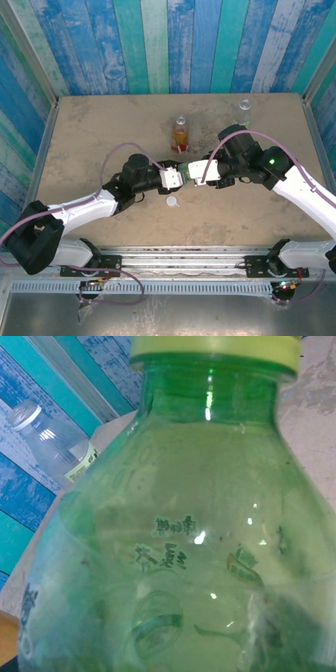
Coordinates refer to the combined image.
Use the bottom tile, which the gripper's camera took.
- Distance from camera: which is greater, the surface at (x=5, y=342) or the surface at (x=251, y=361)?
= surface at (x=5, y=342)
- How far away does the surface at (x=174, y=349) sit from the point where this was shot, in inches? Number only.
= 2.5
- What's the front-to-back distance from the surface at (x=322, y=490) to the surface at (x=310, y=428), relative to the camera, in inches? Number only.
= 2.5
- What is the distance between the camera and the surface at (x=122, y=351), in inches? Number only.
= 27.1
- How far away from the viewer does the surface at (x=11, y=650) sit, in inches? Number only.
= 8.8
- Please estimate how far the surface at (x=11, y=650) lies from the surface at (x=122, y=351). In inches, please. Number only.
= 25.3
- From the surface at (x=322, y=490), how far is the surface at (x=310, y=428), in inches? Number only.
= 4.0
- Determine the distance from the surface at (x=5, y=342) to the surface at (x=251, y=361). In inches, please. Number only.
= 29.7
